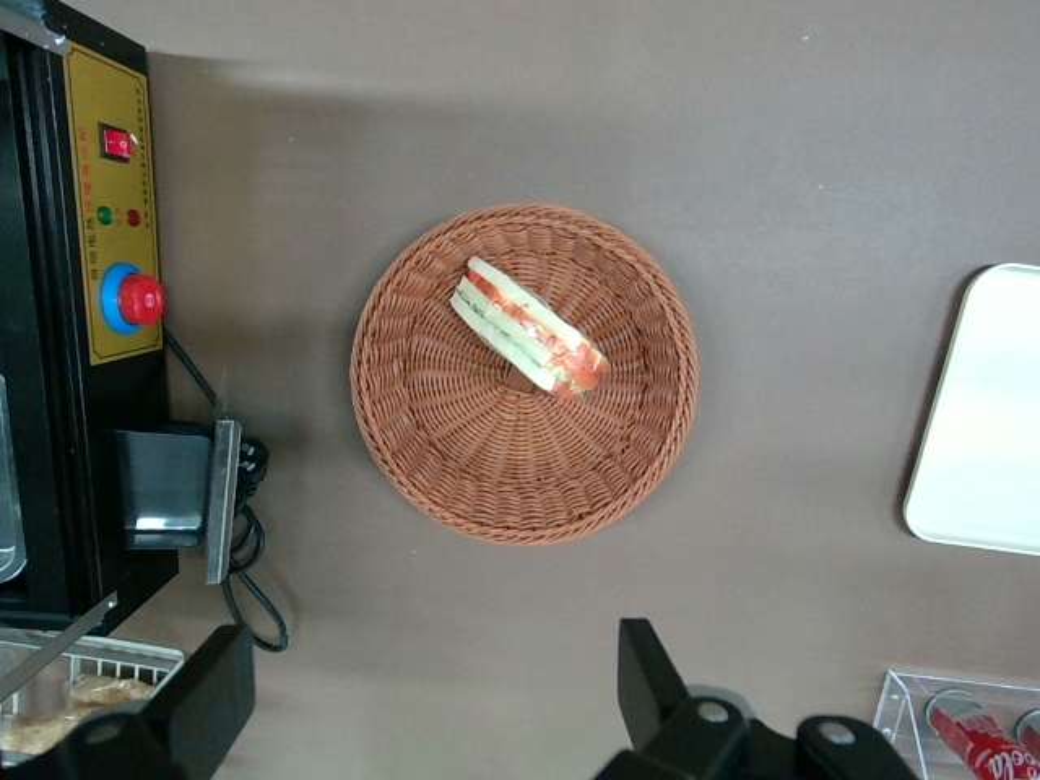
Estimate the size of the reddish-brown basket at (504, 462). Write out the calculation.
Physical size ≈ 28.9 cm
Opposite edges: (371, 296), (677, 450)
Size in the image = sqrt((677 - 371)^2 + (450 - 296)^2) = 343 px
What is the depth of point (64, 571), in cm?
48.7
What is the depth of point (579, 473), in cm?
58.6
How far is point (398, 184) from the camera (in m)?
0.55
